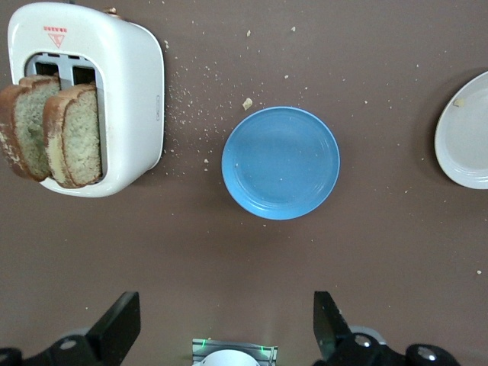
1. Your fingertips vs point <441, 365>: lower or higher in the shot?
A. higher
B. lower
A
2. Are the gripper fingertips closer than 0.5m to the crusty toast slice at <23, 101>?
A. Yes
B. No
A
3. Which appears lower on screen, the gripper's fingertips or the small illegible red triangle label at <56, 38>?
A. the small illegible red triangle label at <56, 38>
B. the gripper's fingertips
B
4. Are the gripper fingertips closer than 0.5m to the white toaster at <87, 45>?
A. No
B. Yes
B
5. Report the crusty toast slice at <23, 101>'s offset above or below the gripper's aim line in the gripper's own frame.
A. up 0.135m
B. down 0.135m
A
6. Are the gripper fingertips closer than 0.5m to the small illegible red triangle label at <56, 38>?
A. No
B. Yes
B
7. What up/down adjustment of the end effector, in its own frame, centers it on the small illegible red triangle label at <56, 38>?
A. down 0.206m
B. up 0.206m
B
